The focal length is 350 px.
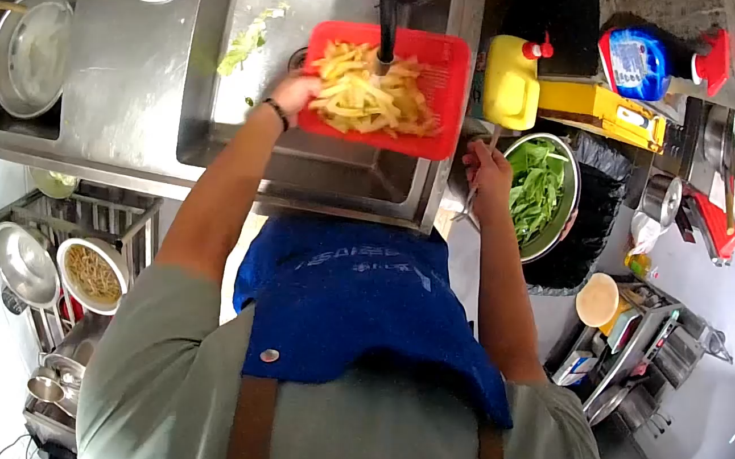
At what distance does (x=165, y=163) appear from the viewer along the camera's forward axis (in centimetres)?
60.8

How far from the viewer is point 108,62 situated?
1.612 ft

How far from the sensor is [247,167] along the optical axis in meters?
0.468

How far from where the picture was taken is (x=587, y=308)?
6.087ft

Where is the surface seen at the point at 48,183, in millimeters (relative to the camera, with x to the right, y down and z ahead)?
(-1260, -137, 952)

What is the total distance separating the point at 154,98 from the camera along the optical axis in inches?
21.63

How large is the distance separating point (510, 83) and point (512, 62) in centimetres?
4.8

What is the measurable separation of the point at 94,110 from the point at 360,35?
56.1cm

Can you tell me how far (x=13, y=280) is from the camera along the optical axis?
0.809 metres

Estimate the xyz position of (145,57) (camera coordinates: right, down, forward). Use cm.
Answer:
(-42.0, -32.9, 51.3)

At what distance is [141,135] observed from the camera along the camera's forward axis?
1.865 ft

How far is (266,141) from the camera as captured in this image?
1.637ft

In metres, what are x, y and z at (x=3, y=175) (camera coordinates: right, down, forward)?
(-1.288, -0.139, 0.725)

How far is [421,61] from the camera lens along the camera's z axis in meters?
0.536
